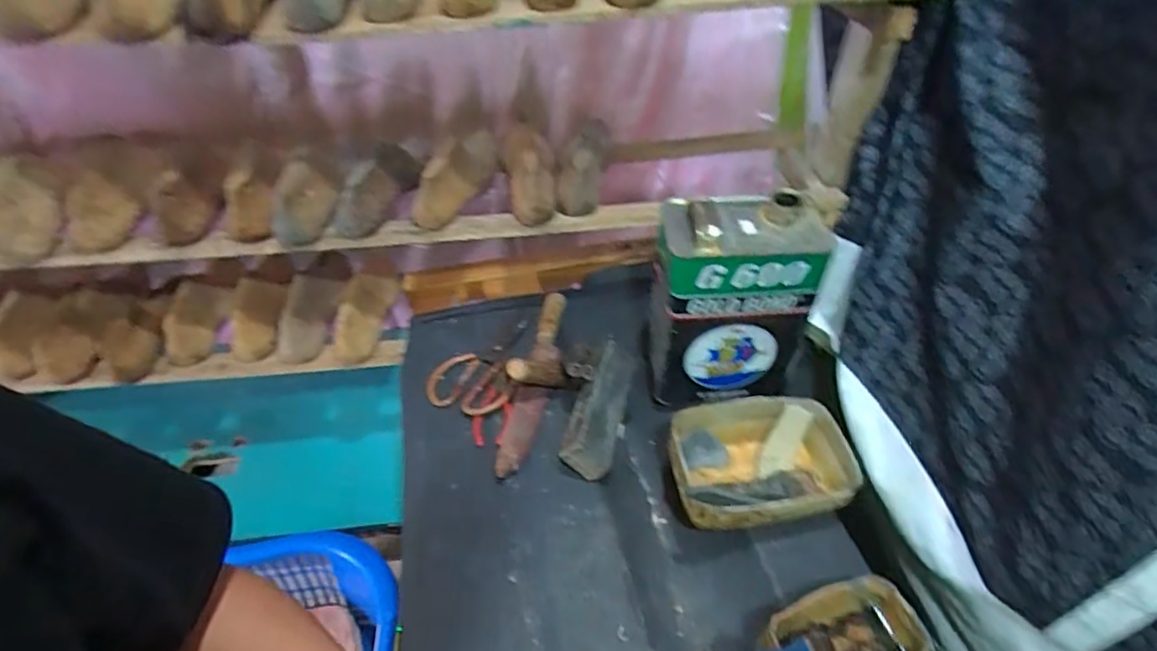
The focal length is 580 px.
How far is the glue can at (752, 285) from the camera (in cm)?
67.9
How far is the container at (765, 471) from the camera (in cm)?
62.9
